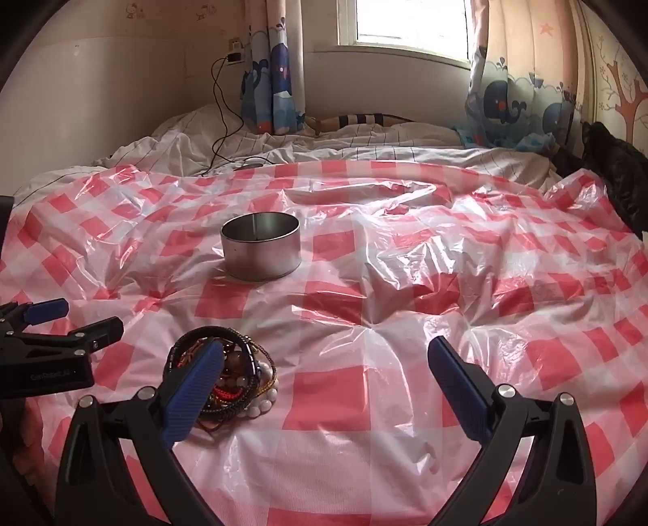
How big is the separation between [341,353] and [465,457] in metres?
0.129

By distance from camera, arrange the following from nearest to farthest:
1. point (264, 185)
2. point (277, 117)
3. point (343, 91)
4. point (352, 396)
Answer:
point (352, 396) → point (264, 185) → point (277, 117) → point (343, 91)

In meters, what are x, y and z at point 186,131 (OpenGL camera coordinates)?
(-0.474, 0.478, -0.656)

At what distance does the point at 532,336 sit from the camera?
18.2 cm

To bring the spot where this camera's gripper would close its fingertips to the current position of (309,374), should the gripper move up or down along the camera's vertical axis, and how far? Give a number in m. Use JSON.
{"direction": "down", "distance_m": 0.044}

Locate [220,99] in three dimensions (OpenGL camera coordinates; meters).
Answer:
(-0.454, 0.750, -0.824)

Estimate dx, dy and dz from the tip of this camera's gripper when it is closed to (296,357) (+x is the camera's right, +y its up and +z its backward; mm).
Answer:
(-25, -35, -68)

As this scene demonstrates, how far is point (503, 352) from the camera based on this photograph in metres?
0.179

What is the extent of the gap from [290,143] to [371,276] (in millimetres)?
709

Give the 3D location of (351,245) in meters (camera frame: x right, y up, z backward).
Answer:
(0.033, 0.033, -0.317)

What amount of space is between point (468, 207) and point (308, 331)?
43.5 cm

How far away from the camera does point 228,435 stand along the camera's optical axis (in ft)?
0.443

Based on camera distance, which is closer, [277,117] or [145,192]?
[145,192]

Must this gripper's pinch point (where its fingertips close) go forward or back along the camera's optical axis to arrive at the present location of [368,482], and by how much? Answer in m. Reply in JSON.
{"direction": "back", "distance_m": 0.028}

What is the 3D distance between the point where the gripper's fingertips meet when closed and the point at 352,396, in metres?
0.058

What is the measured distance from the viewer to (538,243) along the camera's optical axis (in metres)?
0.303

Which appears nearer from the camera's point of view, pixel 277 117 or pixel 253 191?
pixel 253 191

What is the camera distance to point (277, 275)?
28.3cm

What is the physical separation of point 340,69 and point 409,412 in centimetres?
117.9

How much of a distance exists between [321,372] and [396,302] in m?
0.103

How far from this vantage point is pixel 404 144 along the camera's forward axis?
0.748 metres

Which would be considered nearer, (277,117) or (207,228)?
(207,228)

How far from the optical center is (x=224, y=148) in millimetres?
730

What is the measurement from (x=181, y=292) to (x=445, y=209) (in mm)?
459

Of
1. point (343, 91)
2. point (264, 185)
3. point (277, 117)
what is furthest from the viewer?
point (343, 91)

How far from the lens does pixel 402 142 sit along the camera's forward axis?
75.6 centimetres

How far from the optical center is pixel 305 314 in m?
0.229
